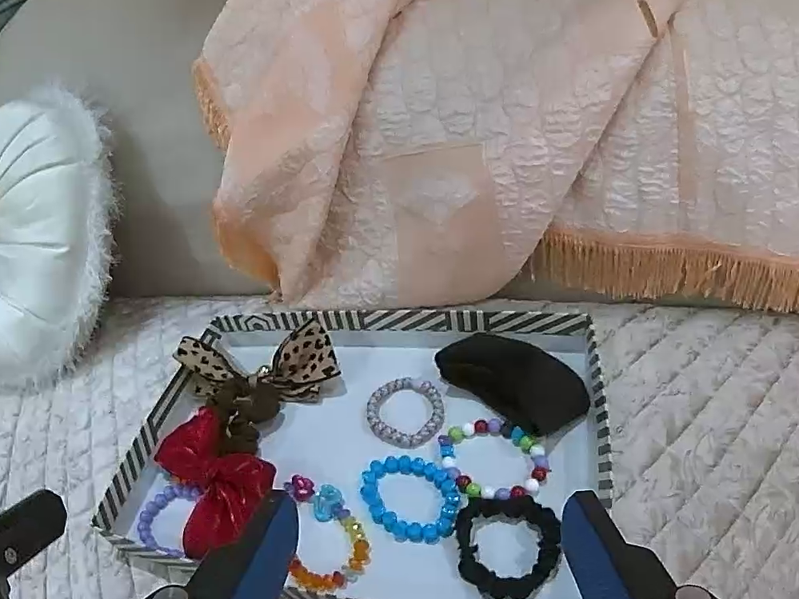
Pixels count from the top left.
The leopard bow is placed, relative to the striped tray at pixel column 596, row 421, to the left in this shot.
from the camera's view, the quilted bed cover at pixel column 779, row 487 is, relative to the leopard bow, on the right.
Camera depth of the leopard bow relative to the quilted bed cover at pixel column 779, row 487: farther.
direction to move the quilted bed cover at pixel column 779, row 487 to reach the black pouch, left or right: left
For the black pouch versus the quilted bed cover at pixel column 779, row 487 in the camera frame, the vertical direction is up.
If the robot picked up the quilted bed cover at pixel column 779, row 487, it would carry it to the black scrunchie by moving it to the left in the frame.
